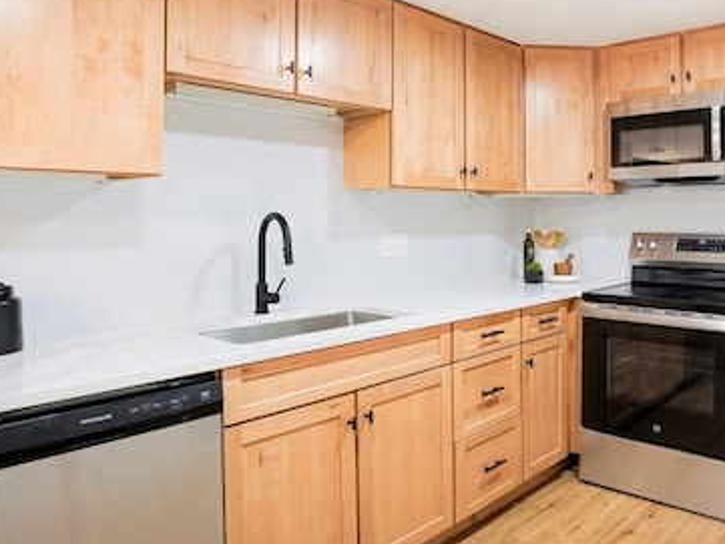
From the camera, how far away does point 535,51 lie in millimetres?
3144

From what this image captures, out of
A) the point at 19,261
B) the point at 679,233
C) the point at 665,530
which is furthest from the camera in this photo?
the point at 679,233

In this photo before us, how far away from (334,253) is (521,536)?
1.40m

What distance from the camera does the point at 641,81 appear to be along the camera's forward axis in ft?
9.61

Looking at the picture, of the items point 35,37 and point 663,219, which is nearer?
point 35,37

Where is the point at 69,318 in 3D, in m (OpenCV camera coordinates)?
(-0.88, 0.13, 2.14)

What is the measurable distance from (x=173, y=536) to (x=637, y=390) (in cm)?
197

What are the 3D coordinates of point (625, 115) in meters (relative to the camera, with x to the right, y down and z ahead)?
(1.33, -0.79, 2.98)

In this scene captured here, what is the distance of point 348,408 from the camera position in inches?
83.1

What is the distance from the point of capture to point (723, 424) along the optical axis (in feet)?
8.08

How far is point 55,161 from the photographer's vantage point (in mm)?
1808

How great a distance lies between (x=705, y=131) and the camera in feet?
8.78

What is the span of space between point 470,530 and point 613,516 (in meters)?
0.62

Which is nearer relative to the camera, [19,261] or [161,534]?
[161,534]

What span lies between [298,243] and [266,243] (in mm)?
160

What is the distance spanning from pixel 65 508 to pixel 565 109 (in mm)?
2691

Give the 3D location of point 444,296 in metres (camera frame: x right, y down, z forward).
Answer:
(0.39, 0.11, 2.95)

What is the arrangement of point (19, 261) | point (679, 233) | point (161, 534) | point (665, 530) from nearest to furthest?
point (161, 534) → point (19, 261) → point (665, 530) → point (679, 233)

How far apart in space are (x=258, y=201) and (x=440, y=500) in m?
1.34

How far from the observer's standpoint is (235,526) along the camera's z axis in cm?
189

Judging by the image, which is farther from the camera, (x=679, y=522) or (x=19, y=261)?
(x=679, y=522)

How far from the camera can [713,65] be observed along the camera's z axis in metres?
2.65

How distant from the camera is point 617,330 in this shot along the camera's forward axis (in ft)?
9.15
